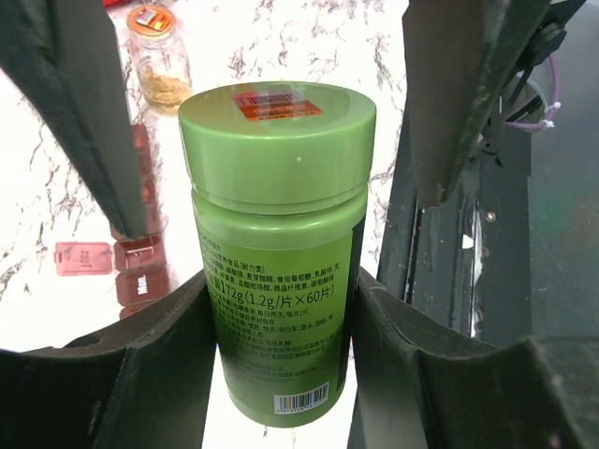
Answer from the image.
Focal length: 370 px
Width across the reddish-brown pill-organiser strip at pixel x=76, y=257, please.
2.6 cm.
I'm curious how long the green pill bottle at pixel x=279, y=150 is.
11.5 cm.
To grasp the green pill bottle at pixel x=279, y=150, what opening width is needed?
4.4 cm.
